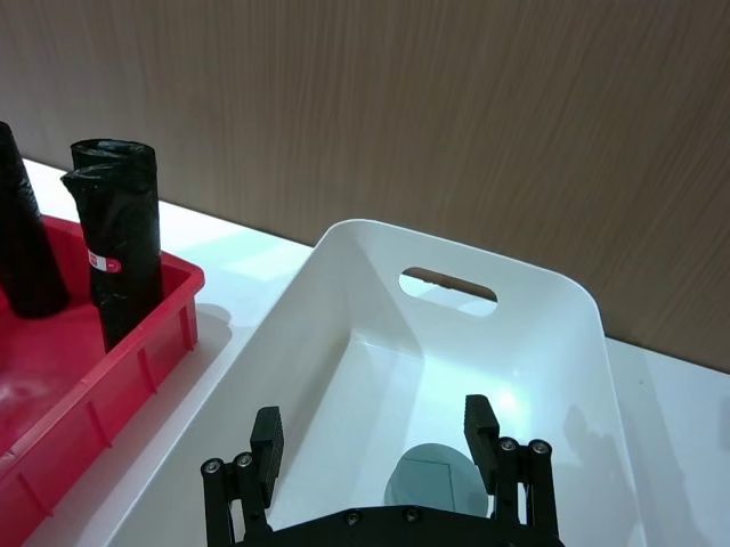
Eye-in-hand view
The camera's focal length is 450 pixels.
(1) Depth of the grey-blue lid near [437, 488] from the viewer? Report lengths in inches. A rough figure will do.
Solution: 9 inches
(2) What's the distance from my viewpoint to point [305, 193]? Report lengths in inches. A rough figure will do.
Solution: 18 inches
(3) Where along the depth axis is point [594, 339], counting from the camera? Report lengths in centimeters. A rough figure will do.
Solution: 29 centimeters
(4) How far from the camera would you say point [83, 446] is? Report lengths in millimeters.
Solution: 271 millimeters
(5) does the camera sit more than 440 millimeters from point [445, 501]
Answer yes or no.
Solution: No
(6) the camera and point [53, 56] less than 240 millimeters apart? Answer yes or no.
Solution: No
